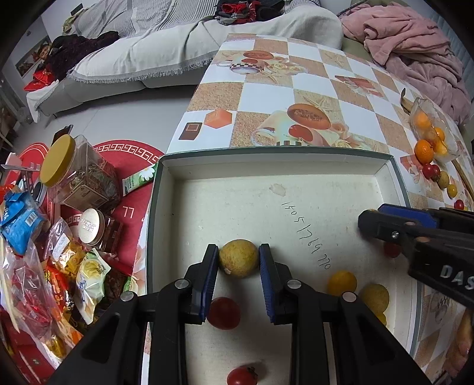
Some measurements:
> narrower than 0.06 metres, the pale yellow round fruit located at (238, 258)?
Yes.
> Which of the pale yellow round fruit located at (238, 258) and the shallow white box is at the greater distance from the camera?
The shallow white box.
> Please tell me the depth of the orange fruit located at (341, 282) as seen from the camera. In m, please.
Approximately 0.105 metres.
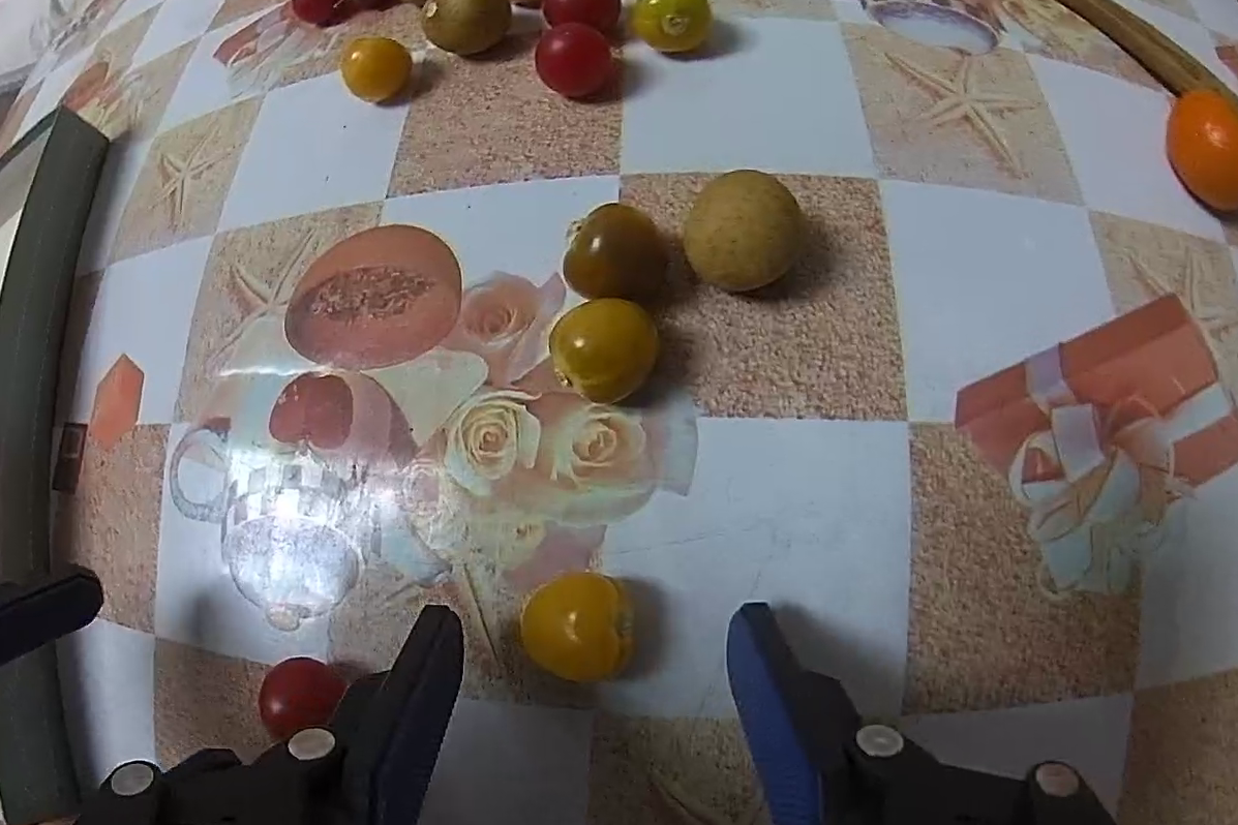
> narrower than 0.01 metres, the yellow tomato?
No.
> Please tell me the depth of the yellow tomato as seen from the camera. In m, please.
Approximately 0.115 metres.
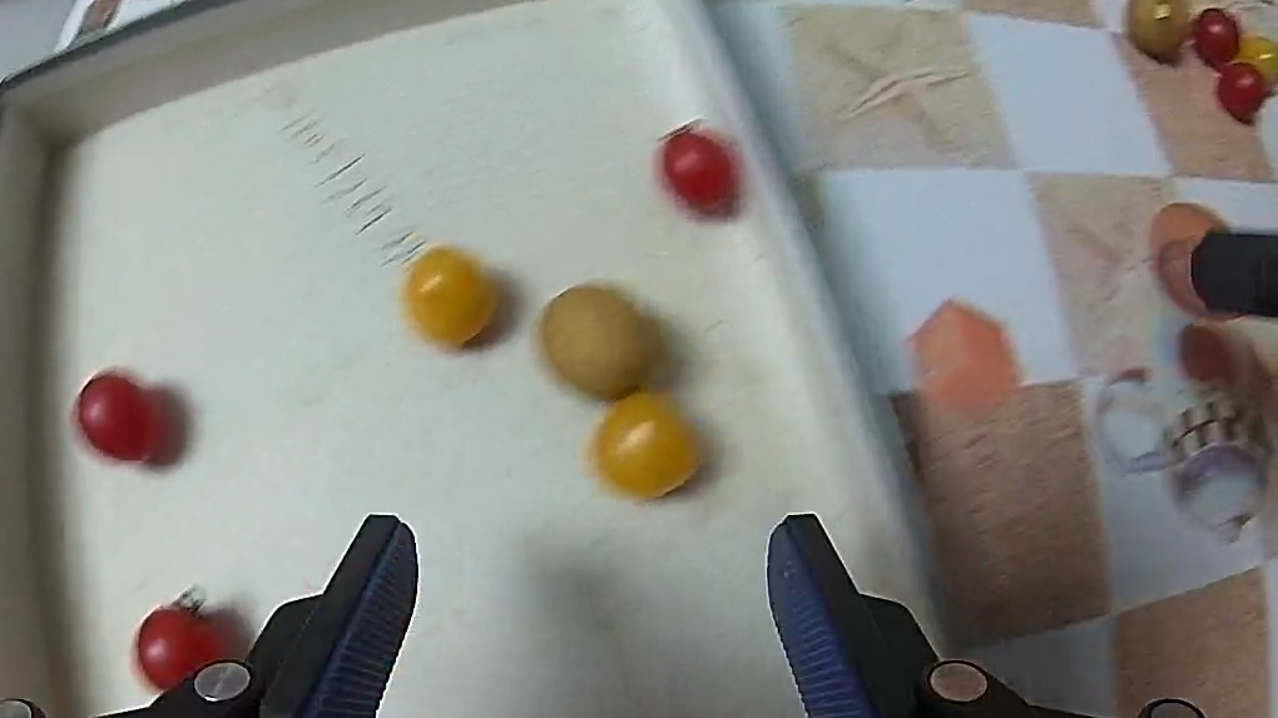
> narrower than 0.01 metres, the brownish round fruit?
No.
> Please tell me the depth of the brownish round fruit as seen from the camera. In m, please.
Approximately 0.155 metres.
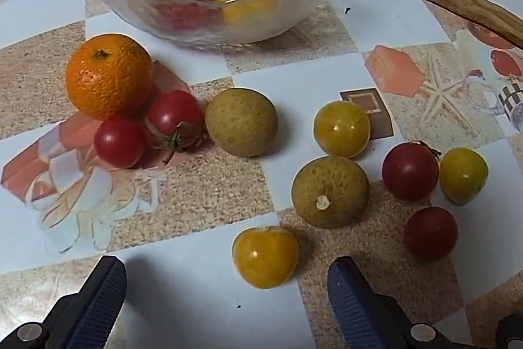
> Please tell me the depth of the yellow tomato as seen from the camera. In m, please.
Approximately 0.108 metres.
